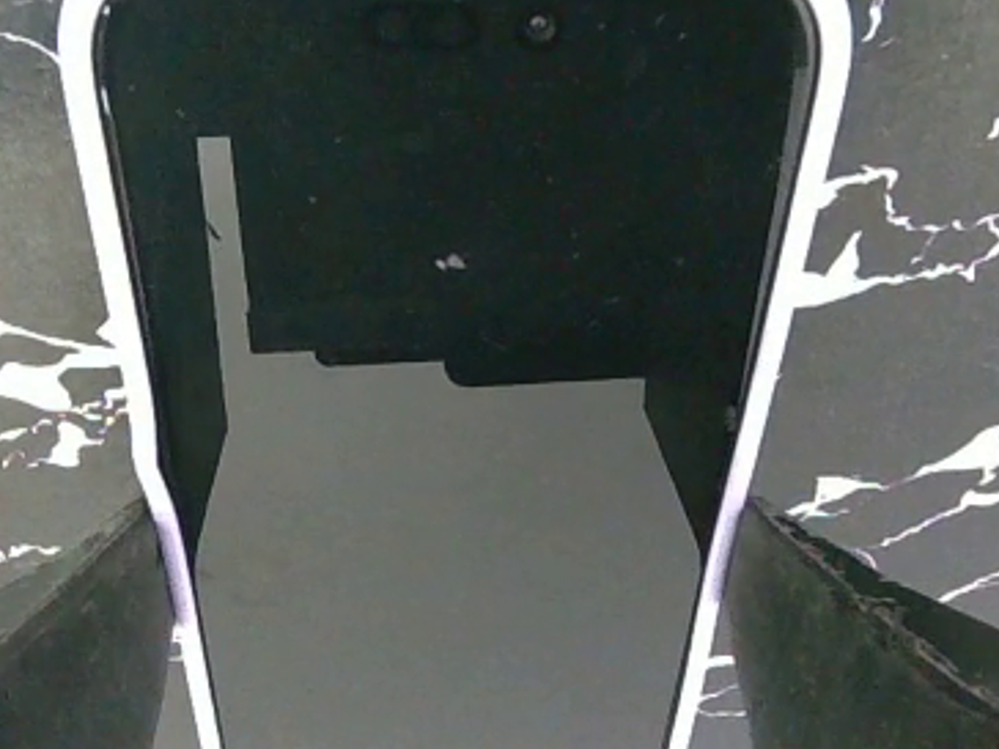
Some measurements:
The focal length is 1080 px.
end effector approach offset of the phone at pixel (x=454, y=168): 7 millimetres
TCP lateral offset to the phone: 1 millimetre to the right
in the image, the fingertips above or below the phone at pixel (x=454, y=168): below
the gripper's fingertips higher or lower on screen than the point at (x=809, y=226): lower
